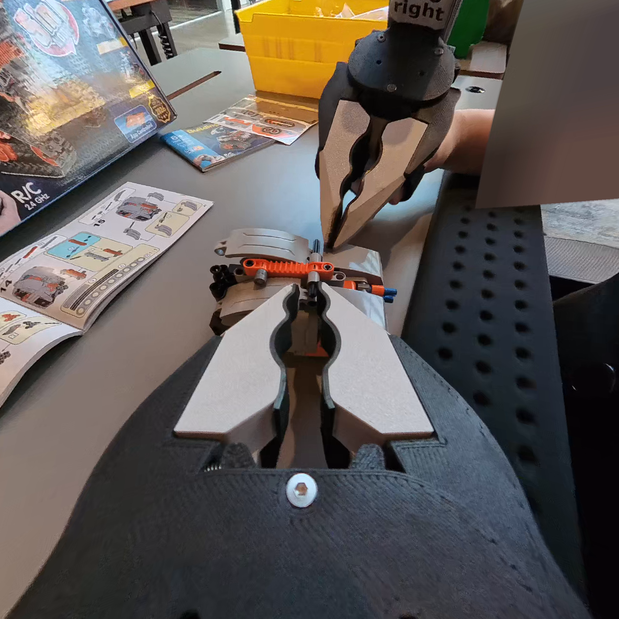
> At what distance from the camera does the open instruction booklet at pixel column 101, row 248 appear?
25.5 centimetres
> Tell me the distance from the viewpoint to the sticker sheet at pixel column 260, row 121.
42.4 centimetres
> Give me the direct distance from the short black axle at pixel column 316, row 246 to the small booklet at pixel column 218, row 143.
31.7 centimetres
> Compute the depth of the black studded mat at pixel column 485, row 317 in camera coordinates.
18.9 centimetres
